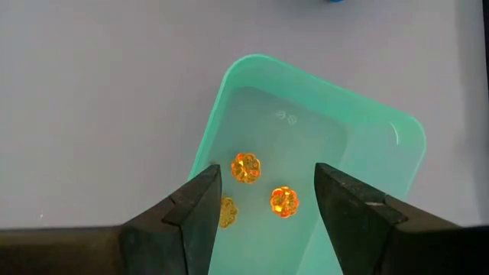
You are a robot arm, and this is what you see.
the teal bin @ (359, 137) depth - 20.2 cm
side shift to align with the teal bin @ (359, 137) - 8.4 cm right
